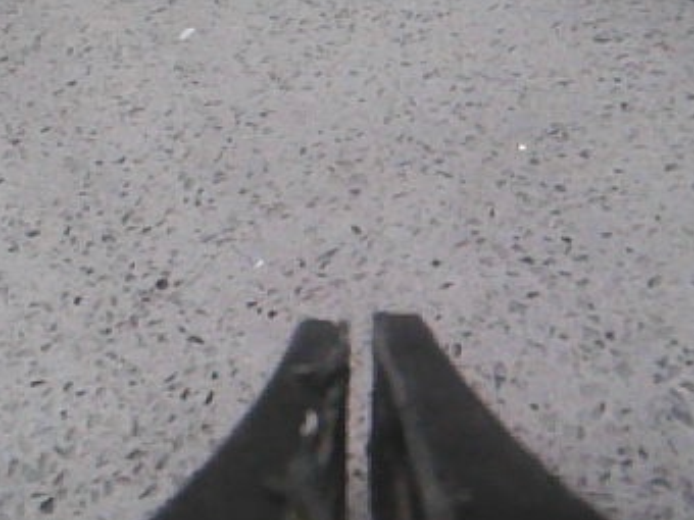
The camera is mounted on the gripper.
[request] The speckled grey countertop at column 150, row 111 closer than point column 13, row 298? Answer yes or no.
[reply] No
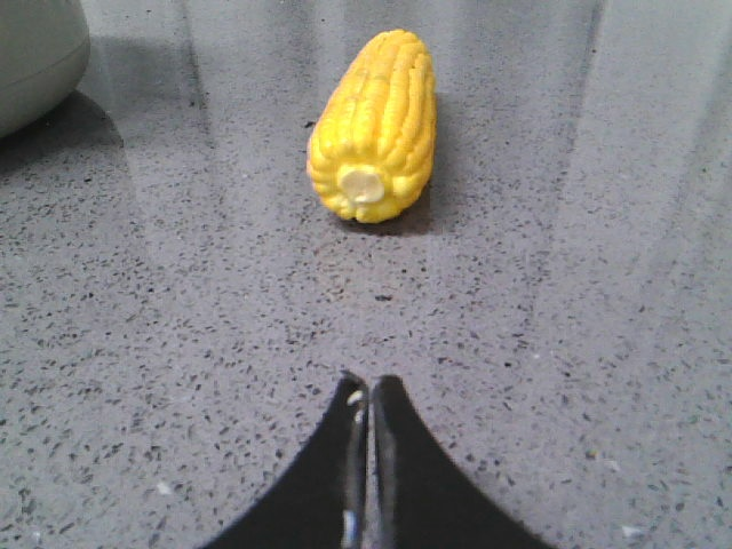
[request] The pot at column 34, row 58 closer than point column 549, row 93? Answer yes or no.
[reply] Yes
